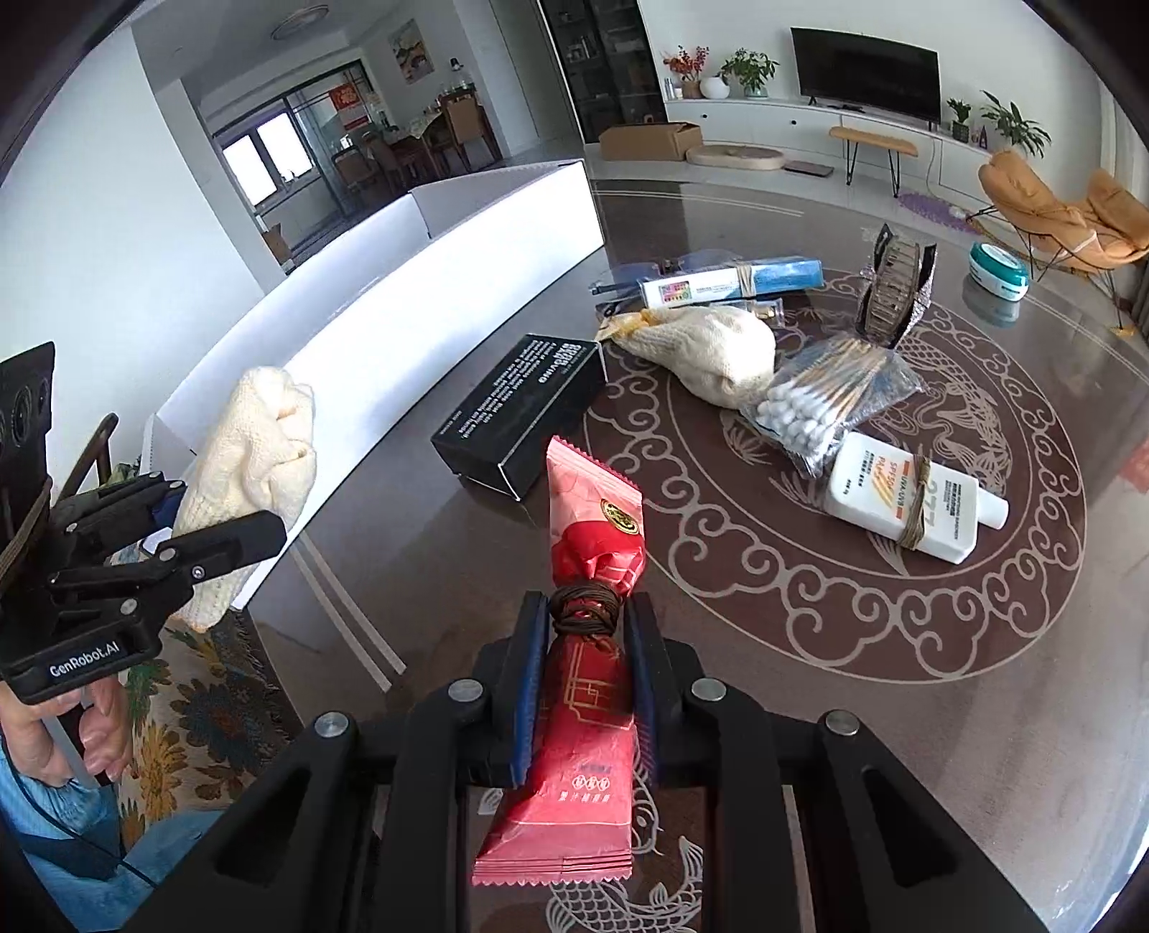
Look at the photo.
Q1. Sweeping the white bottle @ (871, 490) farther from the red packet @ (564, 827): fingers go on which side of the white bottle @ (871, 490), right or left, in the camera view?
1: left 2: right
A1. 1: left

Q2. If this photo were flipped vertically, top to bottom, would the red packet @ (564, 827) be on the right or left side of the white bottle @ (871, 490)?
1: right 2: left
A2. 2: left

